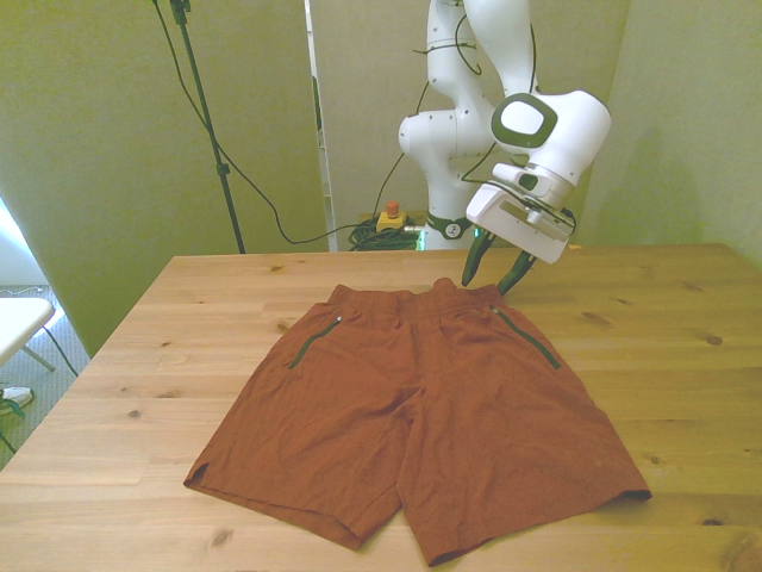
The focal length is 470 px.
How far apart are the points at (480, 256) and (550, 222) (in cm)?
13.3
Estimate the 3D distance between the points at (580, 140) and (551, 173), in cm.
6.2
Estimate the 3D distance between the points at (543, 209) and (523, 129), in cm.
12.9
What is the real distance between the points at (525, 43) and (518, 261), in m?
0.39
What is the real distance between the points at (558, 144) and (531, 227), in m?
0.13
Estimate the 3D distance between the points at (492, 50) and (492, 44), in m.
0.01
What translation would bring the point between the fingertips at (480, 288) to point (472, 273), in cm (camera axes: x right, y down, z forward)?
-2.1, -2.6, -3.3
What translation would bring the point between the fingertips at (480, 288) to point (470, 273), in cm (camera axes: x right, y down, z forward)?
-2.3, -2.6, -3.4
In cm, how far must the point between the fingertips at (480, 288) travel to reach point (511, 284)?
5.5
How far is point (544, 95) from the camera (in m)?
0.75
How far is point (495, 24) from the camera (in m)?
0.80
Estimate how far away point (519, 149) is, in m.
0.76
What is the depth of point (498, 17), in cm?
78.7
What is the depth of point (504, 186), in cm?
71.6
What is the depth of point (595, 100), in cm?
70.3
